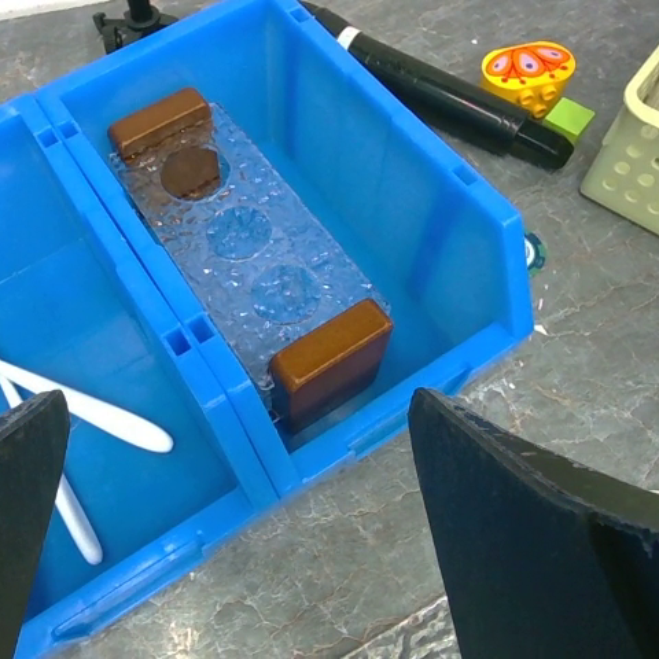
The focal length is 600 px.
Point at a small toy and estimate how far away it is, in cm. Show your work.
Position in the image: (529, 69)
Edges: (494, 51), (561, 89)
Span in the image = √((561 − 494)² + (89 − 51)²) = 77 px
Actual span ≈ 5.2 cm
Depth = focal length × actual span ÷ span in the image = 600 × 5.2 ÷ 77 = 40.5 cm
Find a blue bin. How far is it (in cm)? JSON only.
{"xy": [427, 229], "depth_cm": 30.8}
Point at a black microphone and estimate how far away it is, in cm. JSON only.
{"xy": [452, 103], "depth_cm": 39.9}
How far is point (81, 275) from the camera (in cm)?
38.4
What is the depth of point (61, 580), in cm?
30.7
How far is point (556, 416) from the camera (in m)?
0.330
